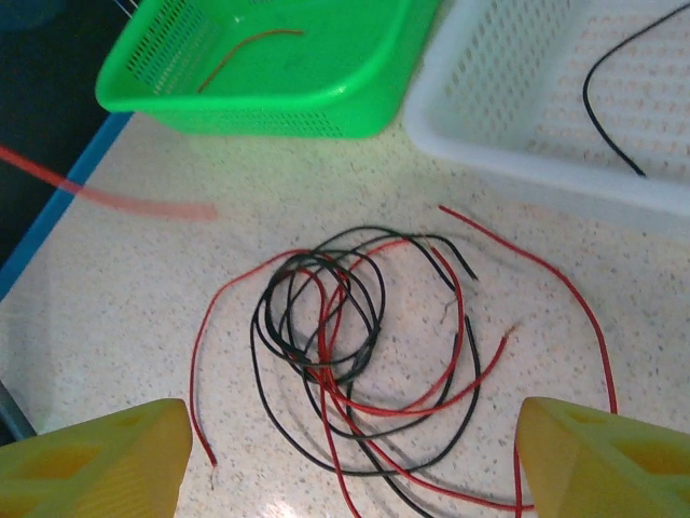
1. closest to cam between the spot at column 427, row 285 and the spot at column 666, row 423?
spot at column 666, row 423
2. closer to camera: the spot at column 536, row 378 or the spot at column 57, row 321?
spot at column 536, row 378
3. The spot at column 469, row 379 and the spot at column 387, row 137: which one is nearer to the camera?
spot at column 469, row 379
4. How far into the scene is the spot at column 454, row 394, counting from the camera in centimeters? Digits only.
27.8
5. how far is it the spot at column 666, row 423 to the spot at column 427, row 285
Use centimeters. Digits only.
16.1
